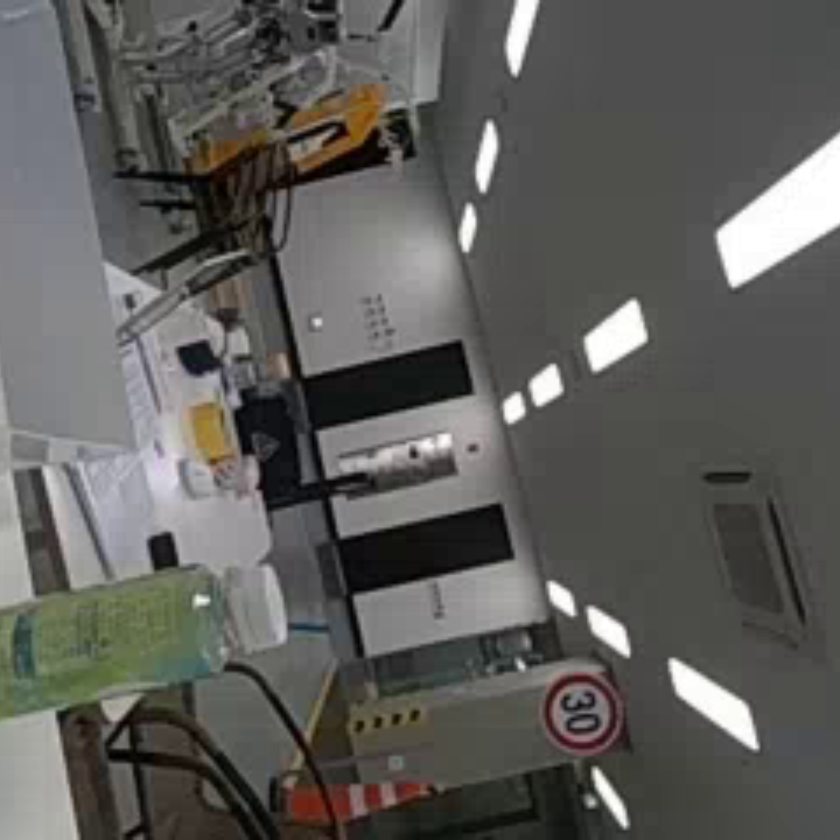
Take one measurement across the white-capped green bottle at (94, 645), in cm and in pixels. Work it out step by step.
Physical size ≈ 5.0 cm
Opposite edges: (83, 592), (105, 699)
Size in pixels = √((105 − 83)² + (699 − 592)²) = 109 px
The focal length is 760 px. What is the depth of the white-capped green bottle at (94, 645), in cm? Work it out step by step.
Depth = focal length × physical size ÷ size in pixels = 760 × 5.0 ÷ 109 = 34.9 cm
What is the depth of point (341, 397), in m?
7.257
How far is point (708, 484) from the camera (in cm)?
361.4
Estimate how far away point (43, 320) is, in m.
0.520
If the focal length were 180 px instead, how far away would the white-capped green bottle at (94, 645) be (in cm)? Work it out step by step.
Depth = focal length × physical size ÷ size in pixels = 180 × 5.0 ÷ 109 = 8.3 cm
